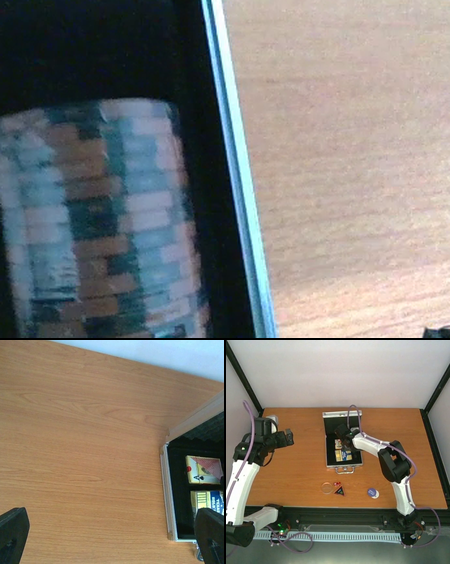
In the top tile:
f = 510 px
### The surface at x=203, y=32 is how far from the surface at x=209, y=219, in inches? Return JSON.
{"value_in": 1.5}

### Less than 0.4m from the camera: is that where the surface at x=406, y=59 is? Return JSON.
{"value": true}

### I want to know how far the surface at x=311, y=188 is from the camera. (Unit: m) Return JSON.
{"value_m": 0.149}

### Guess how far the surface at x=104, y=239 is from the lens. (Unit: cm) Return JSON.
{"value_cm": 8.7}

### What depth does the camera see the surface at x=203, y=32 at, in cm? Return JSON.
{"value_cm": 10.4}

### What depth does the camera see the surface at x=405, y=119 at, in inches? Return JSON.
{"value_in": 6.4}

